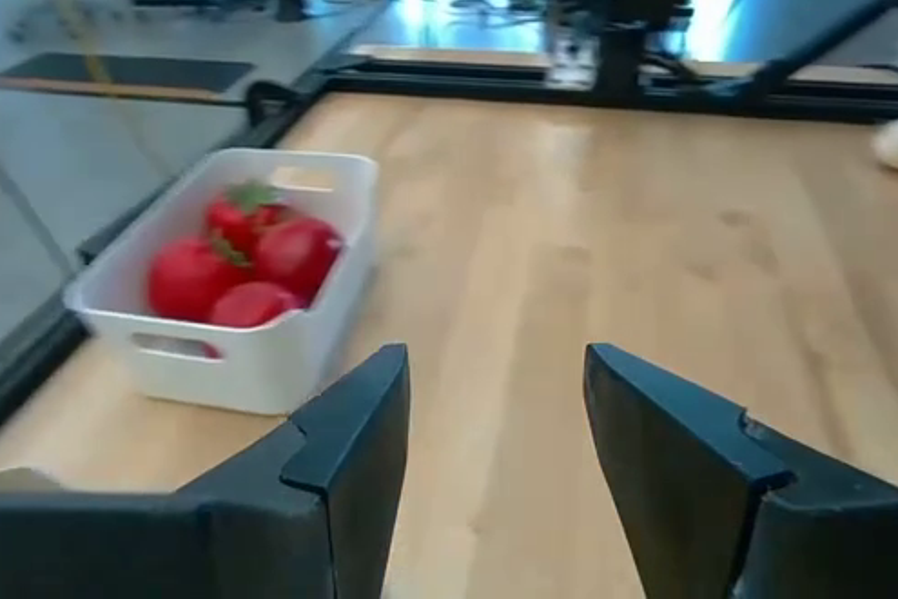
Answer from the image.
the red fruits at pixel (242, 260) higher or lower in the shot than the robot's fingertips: higher
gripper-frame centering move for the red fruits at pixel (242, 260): left: 149 millimetres; down: 72 millimetres
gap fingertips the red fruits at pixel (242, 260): 333 millimetres
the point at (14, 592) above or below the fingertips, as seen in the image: below
